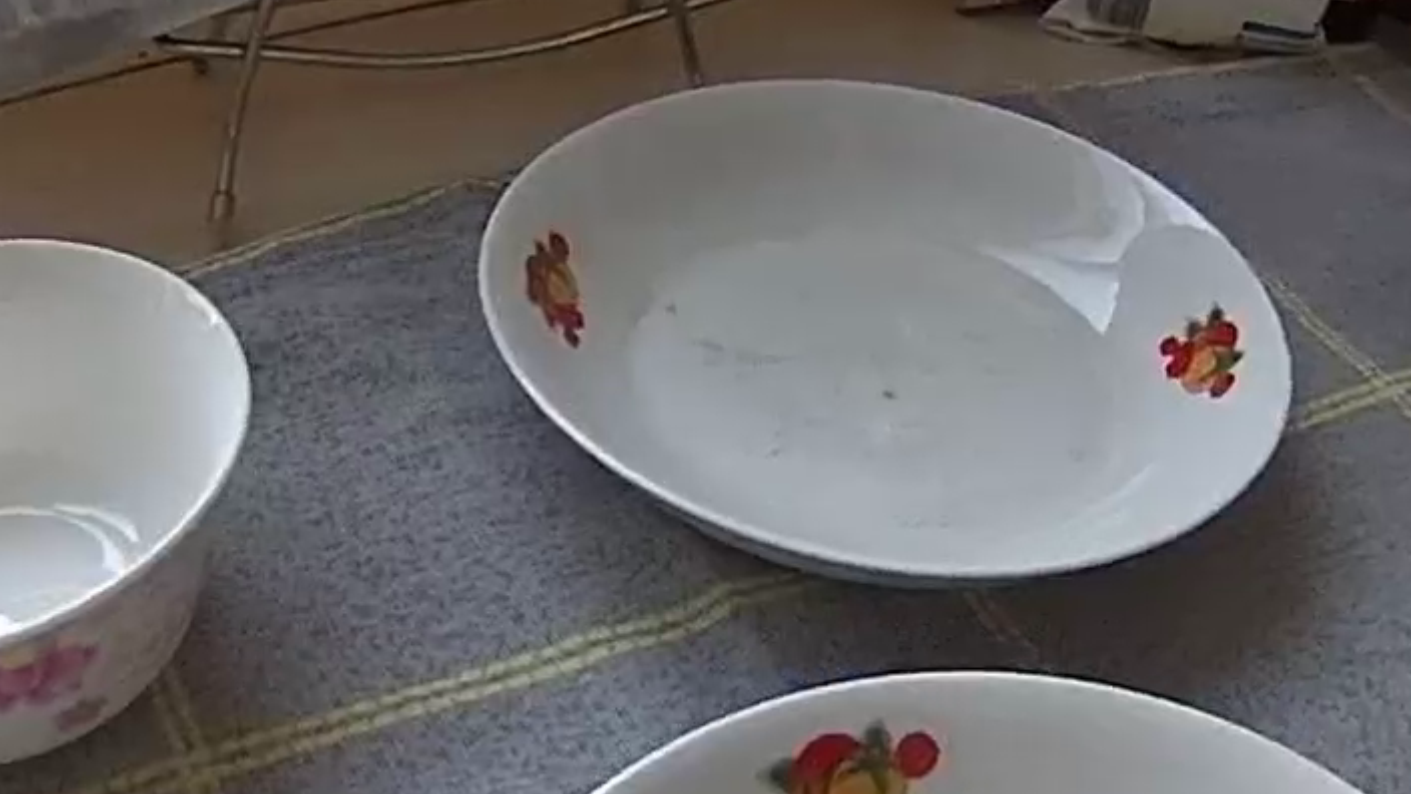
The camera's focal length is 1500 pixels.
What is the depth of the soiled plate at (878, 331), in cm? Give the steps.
Real size ≈ 17.8 cm
Edge pixels: (482, 292), (1289, 373)
Size in the image = √((1289 - 482)² + (373 - 292)²) = 811 px
Distance = focal length · real size / size in the image = 1500 · 17.8 / 811 = 32.9 cm
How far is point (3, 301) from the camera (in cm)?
27.1
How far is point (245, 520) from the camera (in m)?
0.302
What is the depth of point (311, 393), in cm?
32.9
